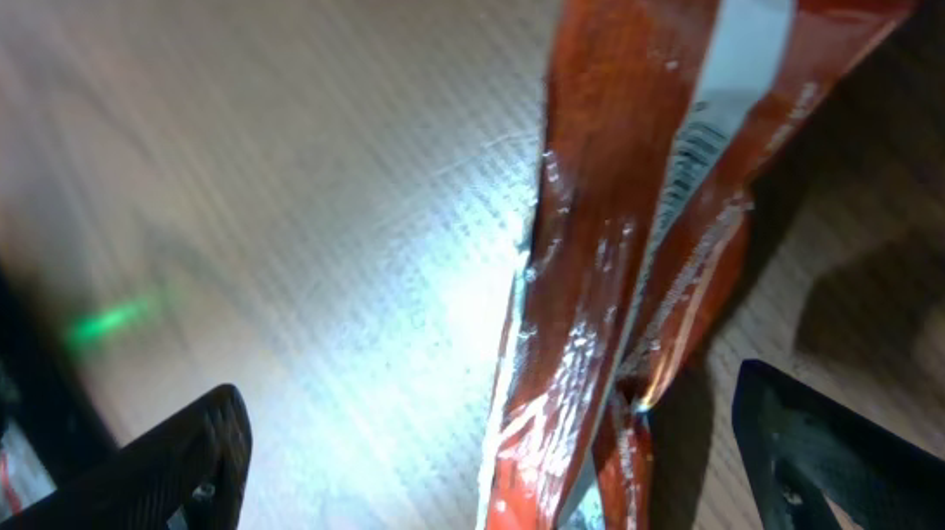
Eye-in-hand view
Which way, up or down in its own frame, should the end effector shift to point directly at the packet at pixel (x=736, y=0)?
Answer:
up
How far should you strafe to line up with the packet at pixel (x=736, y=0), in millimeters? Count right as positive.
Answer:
+35
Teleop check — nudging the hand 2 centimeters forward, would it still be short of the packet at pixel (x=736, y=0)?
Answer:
No
